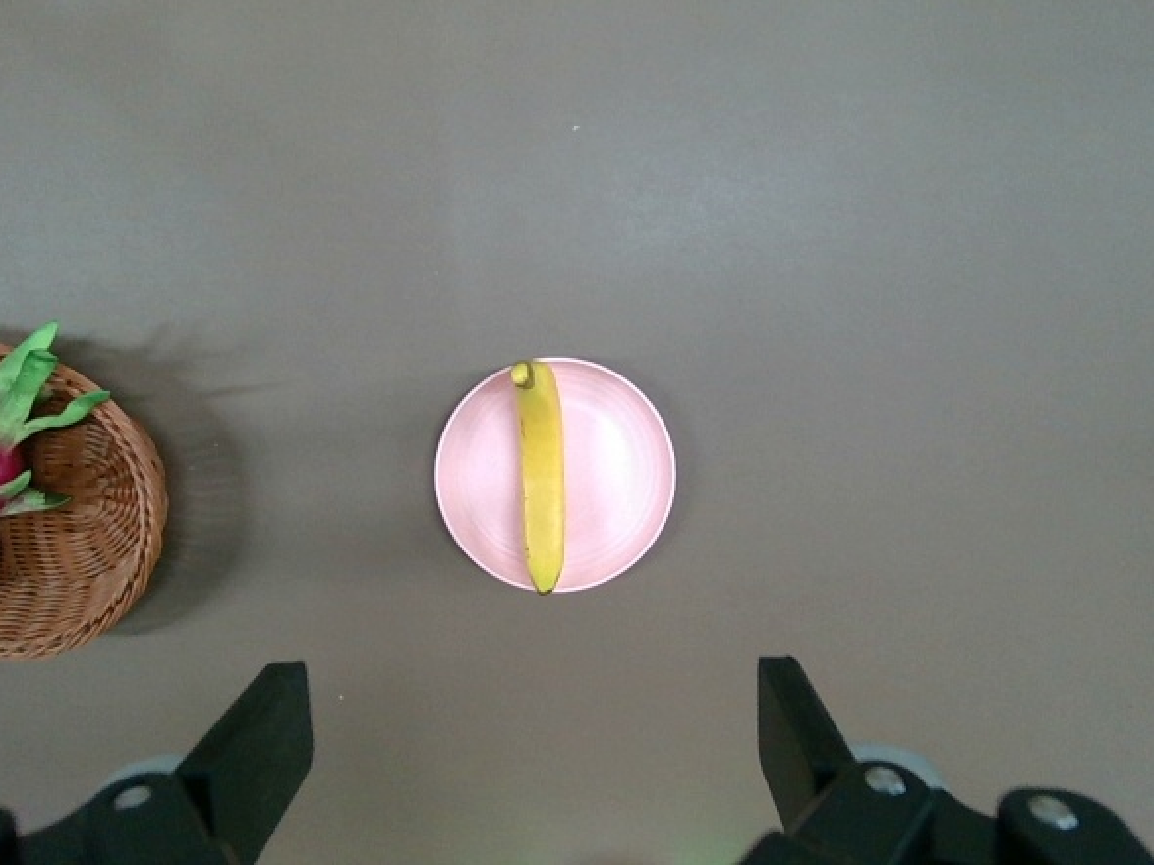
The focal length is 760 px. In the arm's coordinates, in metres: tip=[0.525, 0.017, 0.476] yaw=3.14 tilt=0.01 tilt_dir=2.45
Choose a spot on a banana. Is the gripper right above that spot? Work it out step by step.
Banana: at (533, 378)
Going straight down, the gripper lands at: (560, 405)
Gap right in the image ≈ -0.020 m
Gap up in the image ≈ 0.024 m
Image right, in the arm's axes = (cos(yaw), sin(yaw)) = (cos(3.14), sin(3.14)) = (-1.000, 0.002)
Image up, in the arm's axes = (-sin(yaw), cos(yaw)) = (-0.002, -1.000)
Move = gap right * image right + gap up * image up = -0.020 * (-1.000, 0.002) + 0.024 * (-0.002, -1.000) = (0.020, -0.024) m
Goal = tip + move = (0.525, 0.017) + (0.020, -0.024) = (0.545, -0.007) m
Length of the move = sqrt(0.020^2 + (-0.024)^2) = 0.031 m
Lined up (within 0.02 m)? 0.031 >= 0.02, so no
